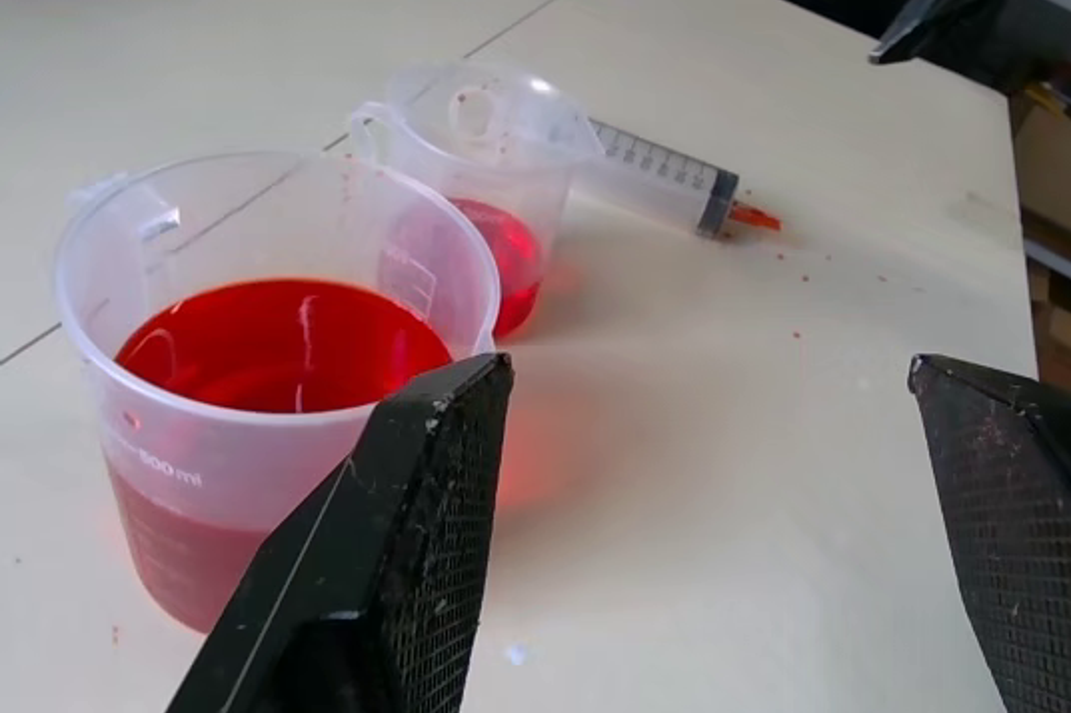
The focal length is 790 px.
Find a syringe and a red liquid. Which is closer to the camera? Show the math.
Syringe: at (642, 174), depth ≈ 42.3 cm
Red liquid: at (516, 252), depth ≈ 30.8 cm
Depths: 30.8 < 42.3
Closer to the camera: red liquid
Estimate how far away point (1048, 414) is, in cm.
7.6
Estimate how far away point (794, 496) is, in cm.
31.2
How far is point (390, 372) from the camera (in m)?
0.24
